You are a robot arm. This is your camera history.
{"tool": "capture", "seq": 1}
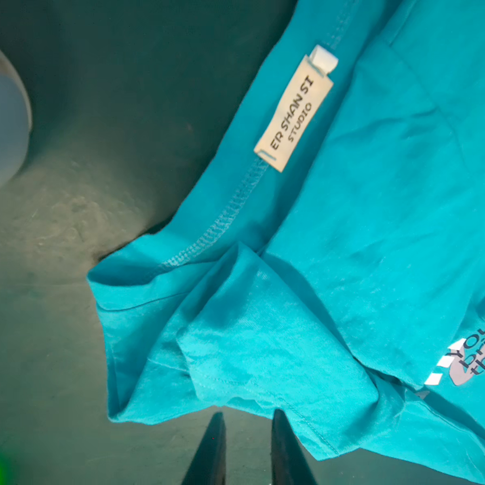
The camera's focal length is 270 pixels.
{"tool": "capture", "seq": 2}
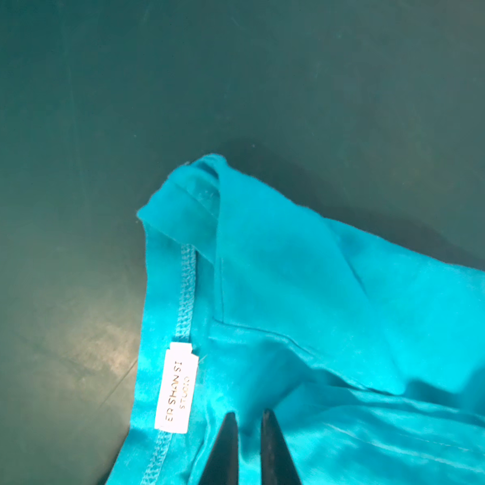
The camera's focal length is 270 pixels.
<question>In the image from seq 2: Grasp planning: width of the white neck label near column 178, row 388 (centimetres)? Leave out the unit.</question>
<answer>1.6</answer>
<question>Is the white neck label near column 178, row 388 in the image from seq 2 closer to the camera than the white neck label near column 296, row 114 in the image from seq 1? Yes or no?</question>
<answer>no</answer>
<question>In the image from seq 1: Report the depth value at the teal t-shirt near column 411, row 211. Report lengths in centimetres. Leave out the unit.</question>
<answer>14.0</answer>
